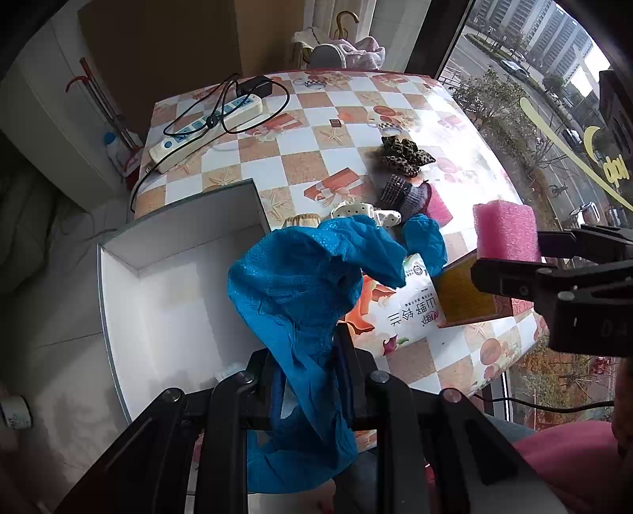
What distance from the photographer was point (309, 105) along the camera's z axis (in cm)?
40.9

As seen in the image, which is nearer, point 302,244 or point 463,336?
point 302,244

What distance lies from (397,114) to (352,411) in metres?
0.551

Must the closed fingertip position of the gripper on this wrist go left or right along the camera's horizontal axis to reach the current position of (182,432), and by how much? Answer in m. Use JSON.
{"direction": "left", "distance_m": 0.040}

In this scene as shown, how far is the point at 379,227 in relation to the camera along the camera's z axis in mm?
111

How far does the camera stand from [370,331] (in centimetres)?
23.1

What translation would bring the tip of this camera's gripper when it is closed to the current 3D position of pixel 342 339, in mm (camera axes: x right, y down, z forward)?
(14, -4, -26)

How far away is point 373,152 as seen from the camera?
1.254 ft

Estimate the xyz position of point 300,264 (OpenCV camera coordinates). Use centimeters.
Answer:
(-0.4, -0.2, 10.4)

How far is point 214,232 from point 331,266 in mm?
240

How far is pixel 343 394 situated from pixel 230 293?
64 millimetres

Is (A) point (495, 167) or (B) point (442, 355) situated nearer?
(B) point (442, 355)

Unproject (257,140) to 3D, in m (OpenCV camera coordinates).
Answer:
(-0.091, -0.221, 0.370)

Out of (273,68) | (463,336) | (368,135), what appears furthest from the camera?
(273,68)

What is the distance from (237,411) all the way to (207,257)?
10.82 inches

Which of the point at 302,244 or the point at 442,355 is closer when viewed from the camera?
the point at 302,244

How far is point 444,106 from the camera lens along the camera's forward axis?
45.9 cm

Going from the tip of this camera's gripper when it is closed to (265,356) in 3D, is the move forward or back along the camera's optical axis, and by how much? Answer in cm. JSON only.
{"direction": "back", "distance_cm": 3.8}

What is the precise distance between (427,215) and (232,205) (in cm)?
27.9

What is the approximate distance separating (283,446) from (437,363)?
0.270 meters

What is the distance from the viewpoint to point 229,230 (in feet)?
1.015

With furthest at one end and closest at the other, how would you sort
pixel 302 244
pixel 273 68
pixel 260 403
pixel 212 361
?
pixel 273 68
pixel 212 361
pixel 302 244
pixel 260 403

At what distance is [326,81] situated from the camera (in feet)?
1.443

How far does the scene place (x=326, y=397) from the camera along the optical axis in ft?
0.323

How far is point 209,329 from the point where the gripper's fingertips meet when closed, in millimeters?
198

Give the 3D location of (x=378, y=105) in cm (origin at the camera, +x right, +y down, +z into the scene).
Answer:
(14.7, -35.6, 42.8)

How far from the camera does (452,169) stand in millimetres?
393
